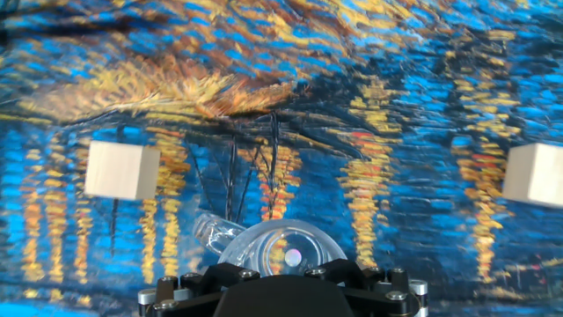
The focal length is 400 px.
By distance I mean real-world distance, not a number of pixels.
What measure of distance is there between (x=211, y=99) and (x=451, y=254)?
0.345 metres

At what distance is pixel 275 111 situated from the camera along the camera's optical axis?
494 millimetres

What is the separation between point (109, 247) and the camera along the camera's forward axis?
1.640ft

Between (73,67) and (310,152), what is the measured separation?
0.323 metres

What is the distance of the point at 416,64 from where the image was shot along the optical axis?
485 mm

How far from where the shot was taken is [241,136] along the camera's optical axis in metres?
0.494

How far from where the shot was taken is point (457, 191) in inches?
18.73

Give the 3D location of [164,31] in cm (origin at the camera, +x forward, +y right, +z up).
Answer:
(50.6, -15.4, 16.8)

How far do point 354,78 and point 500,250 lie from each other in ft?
0.874

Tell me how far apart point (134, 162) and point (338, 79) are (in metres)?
0.259

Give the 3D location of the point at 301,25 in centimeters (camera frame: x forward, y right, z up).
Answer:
(49.6, 2.0, 17.2)

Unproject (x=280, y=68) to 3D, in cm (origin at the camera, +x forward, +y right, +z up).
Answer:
(49.5, -0.6, 11.9)

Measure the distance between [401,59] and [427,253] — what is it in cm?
23.6

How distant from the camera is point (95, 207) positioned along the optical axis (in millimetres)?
503

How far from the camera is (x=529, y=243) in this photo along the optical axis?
46.8 cm

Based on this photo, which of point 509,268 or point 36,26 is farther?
point 36,26

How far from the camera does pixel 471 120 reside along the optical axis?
47.7cm

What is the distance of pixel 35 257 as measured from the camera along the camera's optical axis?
0.505 m

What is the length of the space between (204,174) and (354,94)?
21.1 centimetres

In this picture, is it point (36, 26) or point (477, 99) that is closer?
point (477, 99)
